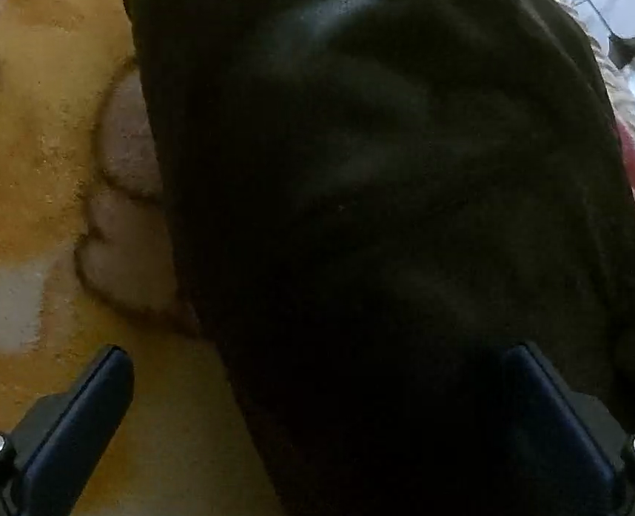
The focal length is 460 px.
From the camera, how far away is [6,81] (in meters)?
0.158

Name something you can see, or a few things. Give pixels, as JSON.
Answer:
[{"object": "black leather jacket", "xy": [375, 169]}]

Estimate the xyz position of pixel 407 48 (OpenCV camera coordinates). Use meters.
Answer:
(0.024, -0.055, 0.111)

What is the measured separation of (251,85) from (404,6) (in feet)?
0.157

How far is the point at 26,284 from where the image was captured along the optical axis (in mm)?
137

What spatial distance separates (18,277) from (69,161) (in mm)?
53

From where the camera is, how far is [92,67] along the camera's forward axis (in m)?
0.182

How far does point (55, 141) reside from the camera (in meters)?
0.161

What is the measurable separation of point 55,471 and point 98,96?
0.533 feet

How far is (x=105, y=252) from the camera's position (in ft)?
0.512

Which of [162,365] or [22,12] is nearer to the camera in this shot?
[162,365]

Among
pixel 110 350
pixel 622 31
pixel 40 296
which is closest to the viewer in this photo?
pixel 110 350

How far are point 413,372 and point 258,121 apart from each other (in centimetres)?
7.2

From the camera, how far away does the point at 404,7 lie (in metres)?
0.110

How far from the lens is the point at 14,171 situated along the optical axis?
0.148m

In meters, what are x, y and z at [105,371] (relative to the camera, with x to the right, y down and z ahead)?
(-0.051, 0.028, 0.099)

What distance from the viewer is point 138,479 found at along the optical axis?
0.424 ft

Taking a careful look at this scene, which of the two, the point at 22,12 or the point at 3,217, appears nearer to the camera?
the point at 3,217
